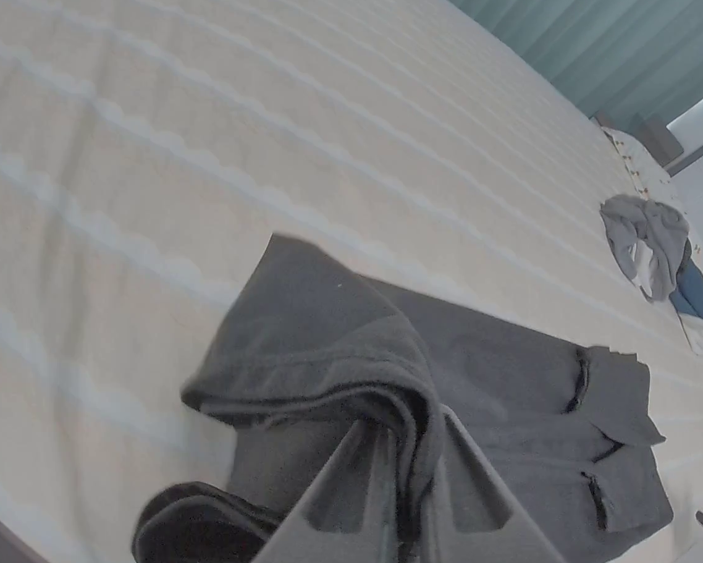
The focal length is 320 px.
Prompt: How far does the camera sit from the spot at [198, 453] in cm? Round it. Leave out the unit.
Response: 14

Prompt: Measured from the camera, is the spot at [544, 157] farther than the spot at [236, 416]?
Response: Yes

Prompt: please estimate depth for the spot at [400, 264]
I need it in cm. Round it. Leave out the unit.
Response: 24

Prompt: Say the depth of the spot at [508, 159]. I need it in cm. Round it. Leave out the unit.
Response: 41

